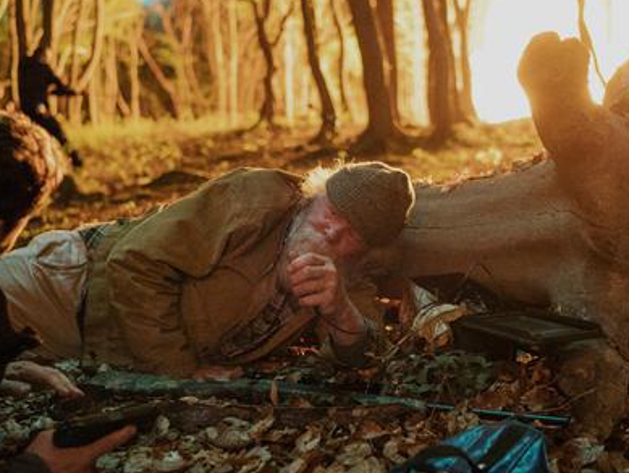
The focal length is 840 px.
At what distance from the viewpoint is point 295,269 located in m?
3.91

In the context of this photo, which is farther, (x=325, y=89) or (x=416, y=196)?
(x=325, y=89)

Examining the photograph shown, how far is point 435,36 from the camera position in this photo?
14.1 meters

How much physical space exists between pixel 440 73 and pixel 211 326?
10181mm

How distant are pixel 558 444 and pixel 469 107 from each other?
19874mm

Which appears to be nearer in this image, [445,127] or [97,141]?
[445,127]

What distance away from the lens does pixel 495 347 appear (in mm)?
4405

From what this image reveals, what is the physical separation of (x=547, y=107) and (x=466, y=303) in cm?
129

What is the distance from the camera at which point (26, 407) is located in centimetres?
430

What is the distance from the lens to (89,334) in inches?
176

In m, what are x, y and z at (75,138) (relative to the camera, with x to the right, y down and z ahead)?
(-4.79, -1.97, 17.20)

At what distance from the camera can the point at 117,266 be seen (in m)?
4.20

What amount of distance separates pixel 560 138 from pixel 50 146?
8.48ft

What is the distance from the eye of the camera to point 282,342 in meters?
4.61

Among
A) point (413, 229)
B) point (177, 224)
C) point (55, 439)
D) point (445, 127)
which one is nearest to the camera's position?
point (55, 439)

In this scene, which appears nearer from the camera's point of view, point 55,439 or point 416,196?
point 55,439

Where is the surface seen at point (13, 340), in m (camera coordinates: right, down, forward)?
(-1.01, 0.35, 2.93)

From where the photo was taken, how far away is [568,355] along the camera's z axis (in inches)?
162

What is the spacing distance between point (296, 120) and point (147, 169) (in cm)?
729

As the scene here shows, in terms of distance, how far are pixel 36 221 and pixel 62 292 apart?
20.8ft

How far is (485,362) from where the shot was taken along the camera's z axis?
4.45 m

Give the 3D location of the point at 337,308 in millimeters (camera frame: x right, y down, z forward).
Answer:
(113, 353, 4167)

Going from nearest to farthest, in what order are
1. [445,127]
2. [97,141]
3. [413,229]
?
[413,229] → [445,127] → [97,141]
